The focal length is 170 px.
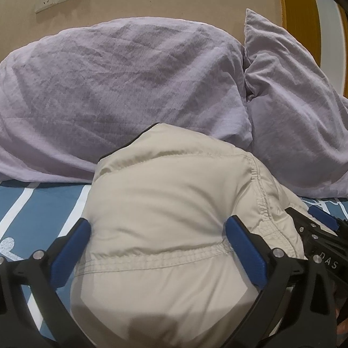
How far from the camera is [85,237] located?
0.092 m

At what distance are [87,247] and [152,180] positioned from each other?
67 mm

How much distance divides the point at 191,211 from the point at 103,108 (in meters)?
0.190

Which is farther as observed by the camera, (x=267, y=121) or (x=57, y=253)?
(x=267, y=121)

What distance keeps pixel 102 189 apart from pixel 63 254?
6.1cm

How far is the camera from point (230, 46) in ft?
0.712

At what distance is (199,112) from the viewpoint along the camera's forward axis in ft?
0.784

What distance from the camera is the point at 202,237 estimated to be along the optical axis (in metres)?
0.103

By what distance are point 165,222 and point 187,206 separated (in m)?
0.018

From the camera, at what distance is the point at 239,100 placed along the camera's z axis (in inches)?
9.77

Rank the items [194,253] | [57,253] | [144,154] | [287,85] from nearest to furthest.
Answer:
1. [57,253]
2. [194,253]
3. [144,154]
4. [287,85]

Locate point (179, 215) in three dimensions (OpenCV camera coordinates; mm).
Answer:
(4, 27, 102)

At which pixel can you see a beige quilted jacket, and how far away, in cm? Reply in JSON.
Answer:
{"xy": [159, 240], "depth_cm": 9.4}

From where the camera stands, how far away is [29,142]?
198 mm

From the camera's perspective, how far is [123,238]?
93 millimetres

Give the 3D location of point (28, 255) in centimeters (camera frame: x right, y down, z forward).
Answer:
(-18.6, 10.8, 13.1)

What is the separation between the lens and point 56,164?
226mm

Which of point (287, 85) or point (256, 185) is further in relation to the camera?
point (287, 85)
